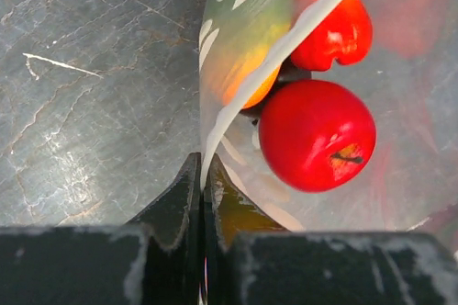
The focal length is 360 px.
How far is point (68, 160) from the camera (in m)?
0.32
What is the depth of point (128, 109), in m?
0.33
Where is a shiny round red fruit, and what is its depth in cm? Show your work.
Pixel: (318, 130)
Edges: (275, 94), (355, 175)
Apparent span = sqrt((355 - 275)^2 + (175 - 94)^2) = 114 px
Actual span ≈ 7.3 cm
Distance from the camera = focal length * actual span / apparent span = 360 * 7.3 / 114 = 23.1 cm
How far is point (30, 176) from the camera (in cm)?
31.7
